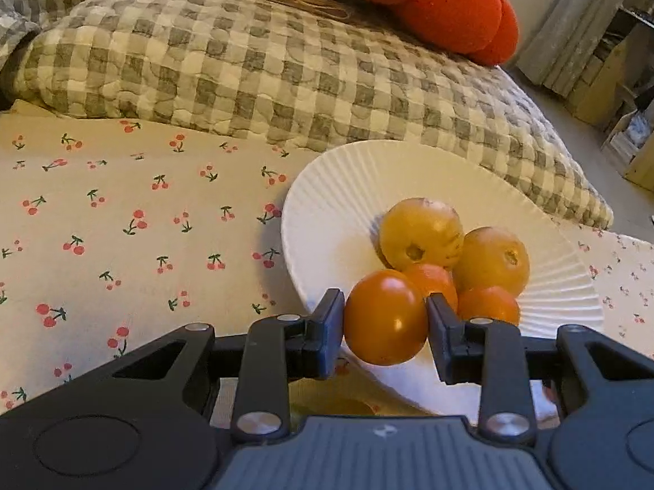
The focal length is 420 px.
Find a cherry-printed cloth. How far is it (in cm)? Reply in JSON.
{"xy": [90, 239], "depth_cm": 19.4}
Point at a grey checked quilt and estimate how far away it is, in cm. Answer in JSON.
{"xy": [162, 50], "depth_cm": 26.0}
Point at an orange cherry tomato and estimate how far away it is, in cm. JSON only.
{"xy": [385, 321], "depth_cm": 13.9}
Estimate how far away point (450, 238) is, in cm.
23.9
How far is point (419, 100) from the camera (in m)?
0.349
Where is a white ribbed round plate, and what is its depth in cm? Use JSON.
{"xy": [338, 198], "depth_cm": 25.2}
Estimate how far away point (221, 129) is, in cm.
29.7
